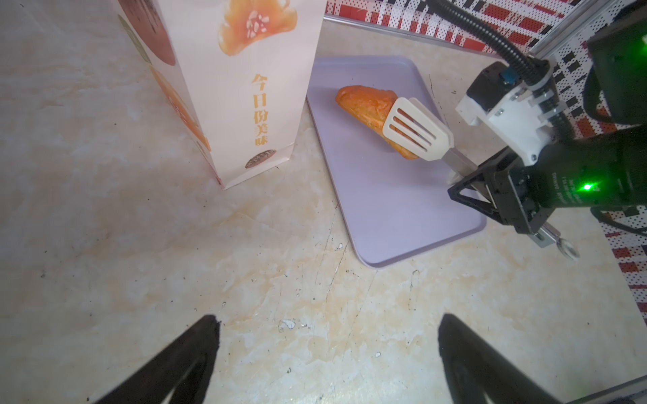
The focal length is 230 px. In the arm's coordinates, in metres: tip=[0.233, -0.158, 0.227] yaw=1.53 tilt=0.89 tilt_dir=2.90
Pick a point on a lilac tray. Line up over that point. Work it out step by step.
Lilac tray: pixel (395, 216)
Spot straight below the gripper: (284, 311)
Offset right in the image ≈ 0.172 m
Offset up in the image ≈ 0.130 m
Image right, in the arm's axes = (cos(yaw), sin(yaw)) = (cos(1.53), sin(1.53)) = (0.041, 0.999)
Image up, in the arm's axes = (-sin(yaw), cos(yaw)) = (-0.999, 0.041)
Move = offset right × image right + offset up × image up = 0.172 × (0.041, 0.999) + 0.130 × (-0.999, 0.041) = (-0.123, 0.177) m
Target = tip + move = (0.233, -0.158) + (-0.123, 0.177) = (0.110, 0.019) m
Distance to move = √((-0.123)² + 0.177²) = 0.216 m
Lined up before the move (within 0.02 m)? 0.216 ≥ 0.02, so no
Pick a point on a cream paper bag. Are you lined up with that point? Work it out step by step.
Cream paper bag: pixel (245, 88)
Spot straight below the gripper: (284, 311)
Offset right in the image ≈ -0.057 m
Offset up in the image ≈ 0.168 m
Image right, in the arm's axes = (cos(yaw), sin(yaw)) = (cos(1.53), sin(1.53)) = (0.041, 0.999)
Image up, in the arm's axes = (-sin(yaw), cos(yaw)) = (-0.999, 0.041)
Move = offset right × image right + offset up × image up = -0.057 × (0.041, 0.999) + 0.168 × (-0.999, 0.041) = (-0.170, -0.050) m
Target = tip + move = (0.233, -0.158) + (-0.170, -0.050) = (0.063, -0.208) m
Distance to move = √((-0.170)² + (-0.050)²) = 0.177 m
Lined up (within 0.02 m)? 0.177 ≥ 0.02, so no
